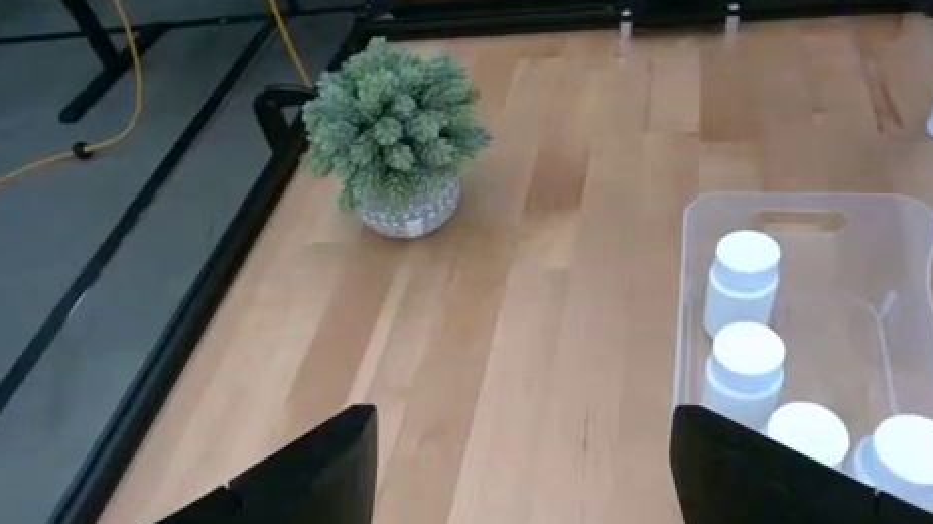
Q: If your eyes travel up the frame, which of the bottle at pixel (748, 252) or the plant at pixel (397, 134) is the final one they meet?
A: The plant.
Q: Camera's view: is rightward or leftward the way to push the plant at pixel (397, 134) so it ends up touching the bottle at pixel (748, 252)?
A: Rightward.
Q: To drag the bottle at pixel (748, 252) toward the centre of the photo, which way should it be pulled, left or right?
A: Left.
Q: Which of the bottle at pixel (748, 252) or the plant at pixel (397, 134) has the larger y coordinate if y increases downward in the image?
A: The bottle.
